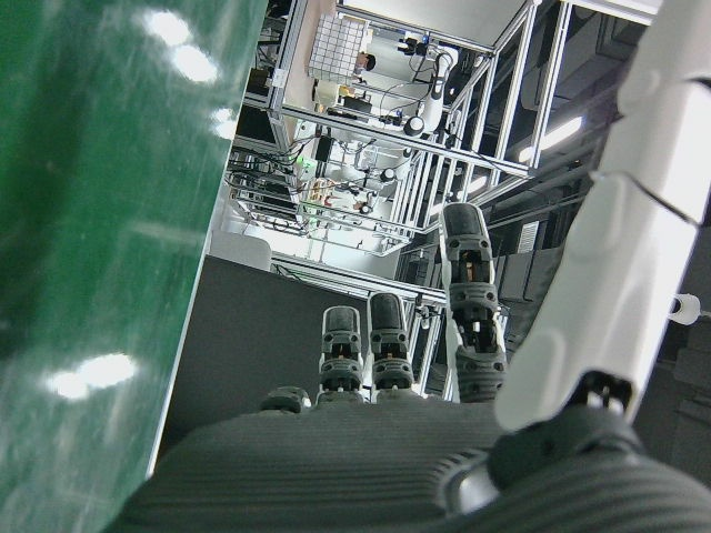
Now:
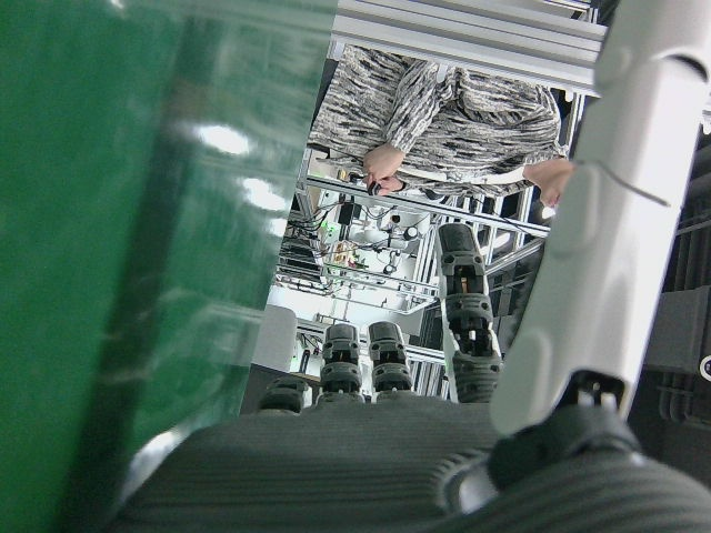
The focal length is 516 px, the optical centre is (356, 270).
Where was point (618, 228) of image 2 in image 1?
moved
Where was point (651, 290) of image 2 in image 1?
moved
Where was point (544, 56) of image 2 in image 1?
out of view
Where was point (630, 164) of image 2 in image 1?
moved
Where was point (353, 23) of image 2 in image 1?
out of view
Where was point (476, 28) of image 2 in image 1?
out of view
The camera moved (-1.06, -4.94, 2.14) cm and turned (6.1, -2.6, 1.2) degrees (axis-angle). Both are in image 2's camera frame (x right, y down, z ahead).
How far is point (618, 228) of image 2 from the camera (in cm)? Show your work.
Match in image 1: it moved, so can't triangulate
Depth by eye ≈ 6.9 cm
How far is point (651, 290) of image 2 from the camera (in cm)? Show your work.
Match in image 1: it moved, so can't triangulate
Depth by eye ≈ 7.0 cm
